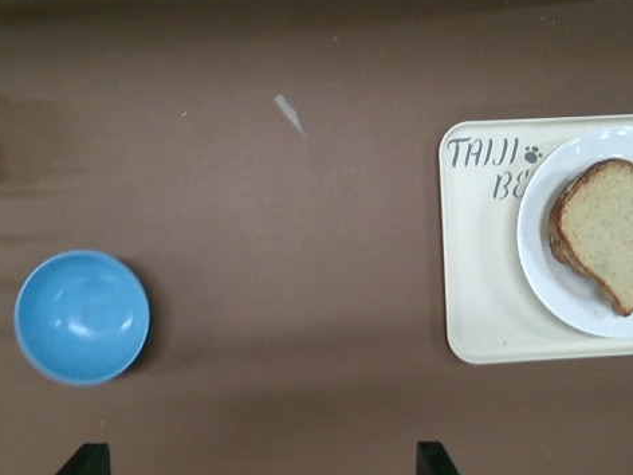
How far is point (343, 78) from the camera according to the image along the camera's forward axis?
578mm

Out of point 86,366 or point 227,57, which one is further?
point 227,57

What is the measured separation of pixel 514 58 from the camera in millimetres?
588

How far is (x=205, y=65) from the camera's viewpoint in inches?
22.45

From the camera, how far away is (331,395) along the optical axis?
22.41 inches

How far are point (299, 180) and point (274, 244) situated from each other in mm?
76

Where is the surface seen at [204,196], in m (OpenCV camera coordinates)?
(-0.123, -0.044, 0.567)

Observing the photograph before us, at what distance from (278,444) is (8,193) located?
0.41 m

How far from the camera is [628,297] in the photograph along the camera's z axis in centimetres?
53.8

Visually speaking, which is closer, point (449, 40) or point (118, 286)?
point (118, 286)

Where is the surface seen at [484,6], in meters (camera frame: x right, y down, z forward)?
(0.185, -0.255, 0.587)

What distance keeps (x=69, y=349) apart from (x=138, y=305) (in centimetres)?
8.9

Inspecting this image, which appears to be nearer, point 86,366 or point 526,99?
point 86,366

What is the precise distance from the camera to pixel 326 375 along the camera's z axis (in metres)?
0.57

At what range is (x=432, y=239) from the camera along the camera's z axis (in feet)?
1.90

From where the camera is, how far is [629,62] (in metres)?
0.59

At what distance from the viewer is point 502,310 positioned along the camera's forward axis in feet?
1.91

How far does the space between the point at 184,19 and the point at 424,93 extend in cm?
27.5

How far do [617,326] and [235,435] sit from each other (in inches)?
17.39

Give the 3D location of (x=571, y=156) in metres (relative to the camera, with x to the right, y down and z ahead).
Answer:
(0.282, -0.089, 0.585)

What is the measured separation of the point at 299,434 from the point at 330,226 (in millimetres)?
232
